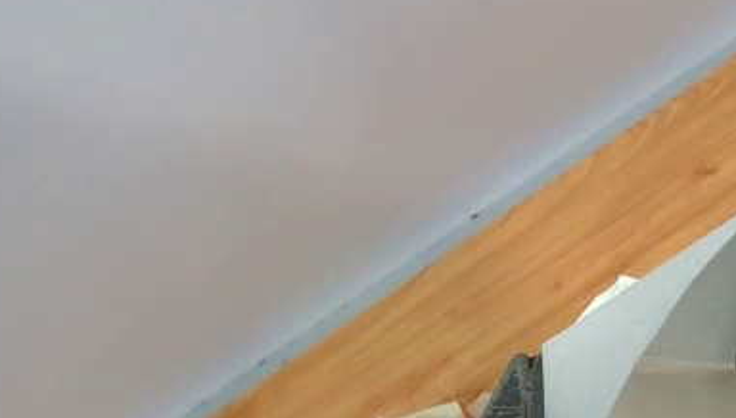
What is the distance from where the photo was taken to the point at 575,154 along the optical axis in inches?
28.01

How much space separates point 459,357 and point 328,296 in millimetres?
147

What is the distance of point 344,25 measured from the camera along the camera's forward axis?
606 mm

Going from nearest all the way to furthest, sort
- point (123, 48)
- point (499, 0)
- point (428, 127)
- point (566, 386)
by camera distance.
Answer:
point (566, 386) → point (123, 48) → point (499, 0) → point (428, 127)

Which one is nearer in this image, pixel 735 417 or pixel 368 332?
pixel 735 417

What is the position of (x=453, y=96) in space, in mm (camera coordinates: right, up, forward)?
(68, 88, 664)

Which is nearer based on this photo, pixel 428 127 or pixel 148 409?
pixel 428 127

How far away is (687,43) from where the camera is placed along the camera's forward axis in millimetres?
697

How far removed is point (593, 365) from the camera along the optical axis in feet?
0.360

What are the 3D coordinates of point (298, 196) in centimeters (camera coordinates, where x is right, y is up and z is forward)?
(-5.1, 0.9, 67.6)

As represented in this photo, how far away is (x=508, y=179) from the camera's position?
0.725 meters

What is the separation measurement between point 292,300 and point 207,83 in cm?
21.2

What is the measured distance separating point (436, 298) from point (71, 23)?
0.323 metres

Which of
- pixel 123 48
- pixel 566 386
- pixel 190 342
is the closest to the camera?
pixel 566 386

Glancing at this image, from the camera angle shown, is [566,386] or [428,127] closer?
[566,386]

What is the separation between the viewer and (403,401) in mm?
644

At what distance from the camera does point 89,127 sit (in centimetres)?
59.9

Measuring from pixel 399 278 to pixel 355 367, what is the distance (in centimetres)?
8.6

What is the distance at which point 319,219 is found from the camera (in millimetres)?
694

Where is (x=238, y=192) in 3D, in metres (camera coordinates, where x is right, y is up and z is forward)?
(-0.093, 0.011, 0.659)

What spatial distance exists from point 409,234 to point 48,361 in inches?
11.62

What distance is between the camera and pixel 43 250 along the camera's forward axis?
64.0cm
